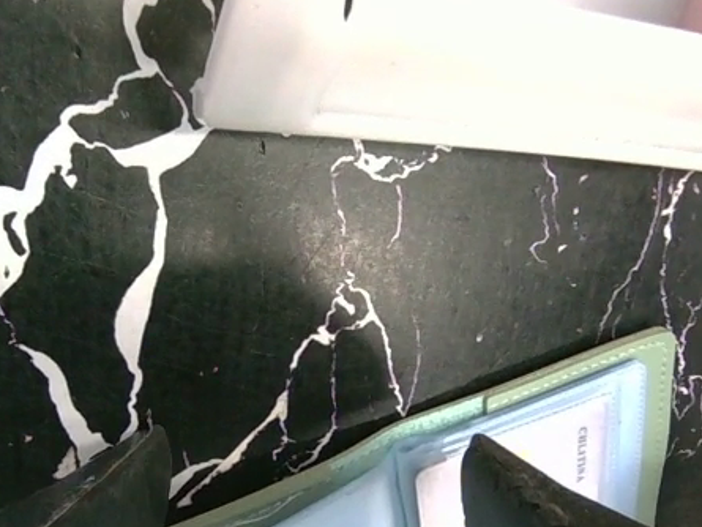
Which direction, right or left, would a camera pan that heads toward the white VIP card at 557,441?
Right.
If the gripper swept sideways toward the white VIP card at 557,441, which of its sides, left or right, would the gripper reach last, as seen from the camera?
Right.
